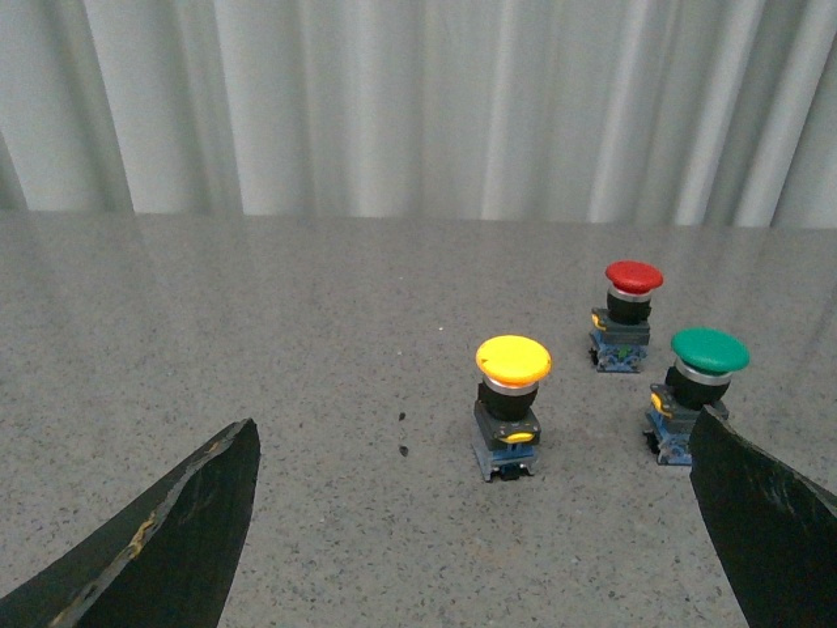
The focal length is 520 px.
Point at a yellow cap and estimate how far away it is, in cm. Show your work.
Location: (515, 360)
Edge pixels: (476, 361), (551, 361)
Apparent size = 551 − 476 = 75 px
Physical size ≈ 3.8 cm
Distance = focal length × physical size / apparent size = 520 × 3.8 / 75 = 26.3 cm
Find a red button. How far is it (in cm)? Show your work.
Location: (634, 278)
Edge pixels: (608, 277), (662, 277)
Apparent size = 662 − 608 = 54 px
Physical size ≈ 3.5 cm
Distance = focal length × physical size / apparent size = 520 × 3.5 / 54 = 33.7 cm
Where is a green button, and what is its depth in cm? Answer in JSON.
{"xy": [708, 349], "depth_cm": 27.5}
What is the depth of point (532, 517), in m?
0.271
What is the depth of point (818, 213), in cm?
68.0
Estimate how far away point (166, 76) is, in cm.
64.0
